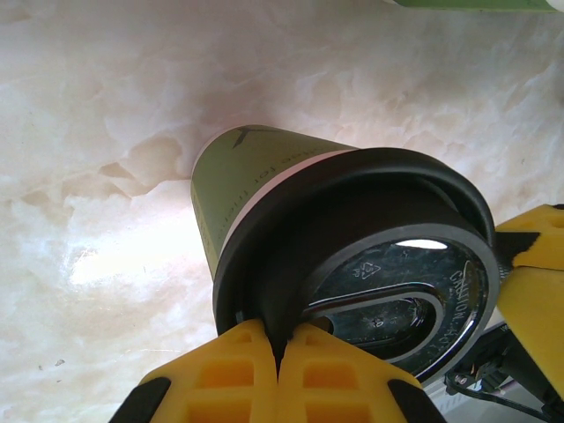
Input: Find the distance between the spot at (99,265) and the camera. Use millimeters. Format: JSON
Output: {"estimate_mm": 186}
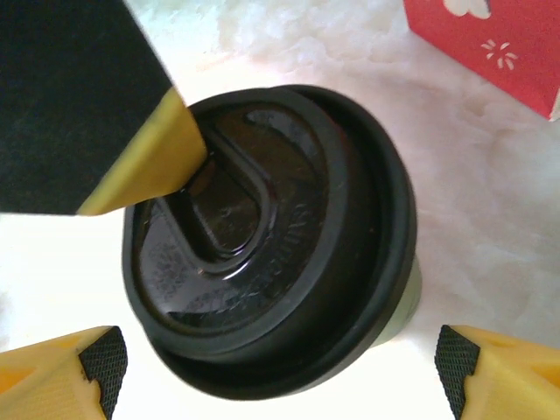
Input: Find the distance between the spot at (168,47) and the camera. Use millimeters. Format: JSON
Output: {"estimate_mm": 358}
